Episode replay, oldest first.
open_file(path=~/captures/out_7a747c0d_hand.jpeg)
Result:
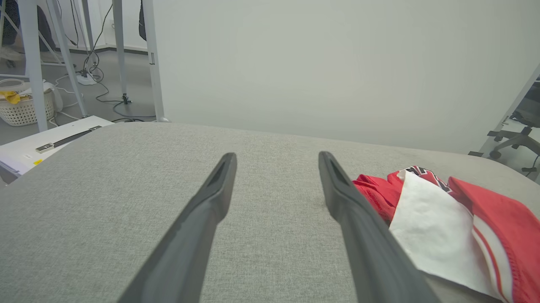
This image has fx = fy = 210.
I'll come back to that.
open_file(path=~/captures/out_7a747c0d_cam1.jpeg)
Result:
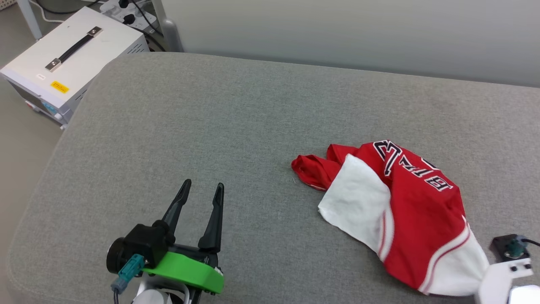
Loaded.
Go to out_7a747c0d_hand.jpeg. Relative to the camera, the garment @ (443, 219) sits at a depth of 0.230 m.
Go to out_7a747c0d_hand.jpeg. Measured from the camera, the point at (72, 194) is 0.237 m away.
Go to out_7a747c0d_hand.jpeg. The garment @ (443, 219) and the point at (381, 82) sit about 0.475 m from each other.
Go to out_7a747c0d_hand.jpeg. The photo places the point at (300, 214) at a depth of 0.257 m.
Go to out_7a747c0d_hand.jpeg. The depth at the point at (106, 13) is 2.049 m.
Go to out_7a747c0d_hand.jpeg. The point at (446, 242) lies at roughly 0.218 m from the camera.
